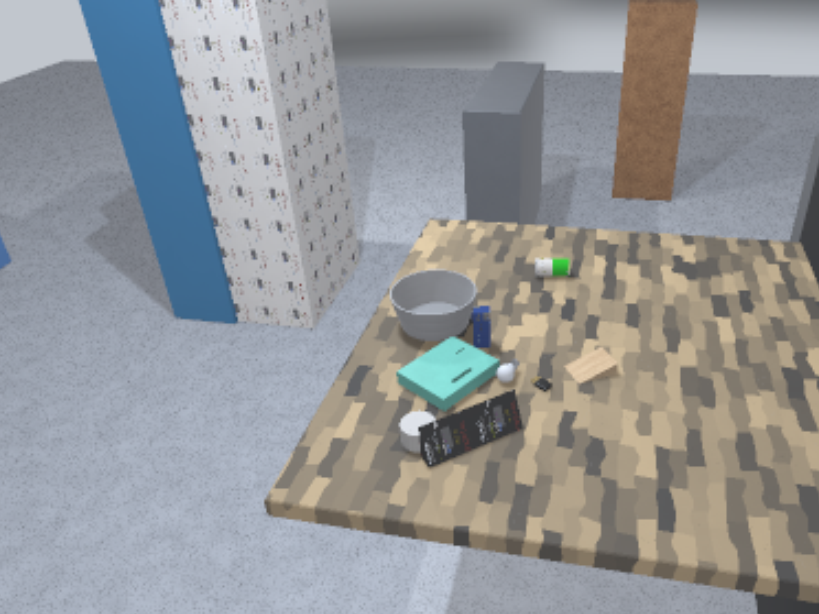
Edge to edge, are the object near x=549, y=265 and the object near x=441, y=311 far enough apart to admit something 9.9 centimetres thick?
Yes.
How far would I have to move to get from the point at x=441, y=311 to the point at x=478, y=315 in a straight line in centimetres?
13.5 centimetres.
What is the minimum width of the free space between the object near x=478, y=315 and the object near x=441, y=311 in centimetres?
1.6 centimetres.
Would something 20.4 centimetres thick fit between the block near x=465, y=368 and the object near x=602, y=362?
No.
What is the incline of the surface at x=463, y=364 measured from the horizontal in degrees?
1°.
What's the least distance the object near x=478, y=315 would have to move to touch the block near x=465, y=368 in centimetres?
1.9 centimetres.
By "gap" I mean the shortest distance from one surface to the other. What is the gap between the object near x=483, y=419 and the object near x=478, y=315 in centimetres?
16.6 centimetres.
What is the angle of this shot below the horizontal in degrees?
32°.
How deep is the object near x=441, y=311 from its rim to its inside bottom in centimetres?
5.6 centimetres.
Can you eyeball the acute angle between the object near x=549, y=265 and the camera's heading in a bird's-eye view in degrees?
81°.
